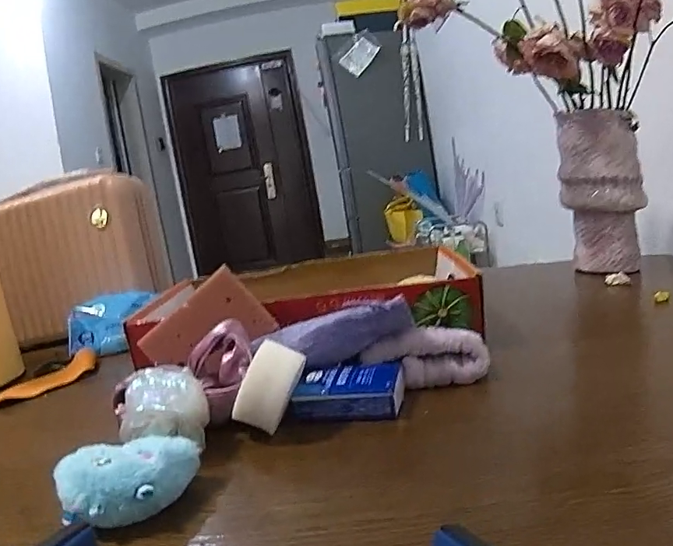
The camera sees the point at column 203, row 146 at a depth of 16.4 ft.
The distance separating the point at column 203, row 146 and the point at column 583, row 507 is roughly 16.6 ft.
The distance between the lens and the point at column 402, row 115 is 10.7 ft.
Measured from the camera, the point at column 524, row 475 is 1.0 ft away.
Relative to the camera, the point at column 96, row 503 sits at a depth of 0.9 ft.
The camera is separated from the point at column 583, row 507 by 0.8 ft.
